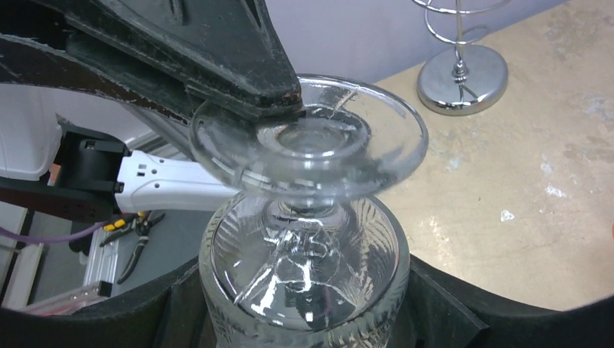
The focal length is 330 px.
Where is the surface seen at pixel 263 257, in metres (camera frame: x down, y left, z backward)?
(0.023, 0.012, -0.090)

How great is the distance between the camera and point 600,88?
47.6 cm

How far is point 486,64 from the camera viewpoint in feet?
1.812

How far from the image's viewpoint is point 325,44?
606mm

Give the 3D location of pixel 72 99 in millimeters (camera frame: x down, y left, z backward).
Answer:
(-146, 458, -640)

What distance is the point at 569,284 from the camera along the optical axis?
15.05 inches

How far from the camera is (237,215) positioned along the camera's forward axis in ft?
0.331

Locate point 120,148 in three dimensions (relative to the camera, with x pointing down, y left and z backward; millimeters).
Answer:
(-30, 218, -382)

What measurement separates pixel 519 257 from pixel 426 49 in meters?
0.418

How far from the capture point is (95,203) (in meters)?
0.355

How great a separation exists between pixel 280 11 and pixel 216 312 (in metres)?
0.548

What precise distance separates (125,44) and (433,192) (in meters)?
0.486

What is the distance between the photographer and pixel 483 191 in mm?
474

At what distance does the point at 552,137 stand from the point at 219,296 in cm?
54.6

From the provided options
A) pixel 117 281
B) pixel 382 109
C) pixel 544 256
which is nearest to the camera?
pixel 382 109

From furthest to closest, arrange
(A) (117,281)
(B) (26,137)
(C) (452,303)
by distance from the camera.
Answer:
(A) (117,281), (B) (26,137), (C) (452,303)

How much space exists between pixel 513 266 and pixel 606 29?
1.384ft

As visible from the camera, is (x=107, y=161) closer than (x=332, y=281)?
No

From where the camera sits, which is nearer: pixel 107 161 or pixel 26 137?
pixel 26 137

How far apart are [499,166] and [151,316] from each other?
52.4 centimetres

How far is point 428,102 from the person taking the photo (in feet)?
1.880

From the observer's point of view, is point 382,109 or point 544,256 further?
point 544,256

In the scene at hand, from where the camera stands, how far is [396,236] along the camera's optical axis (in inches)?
3.91
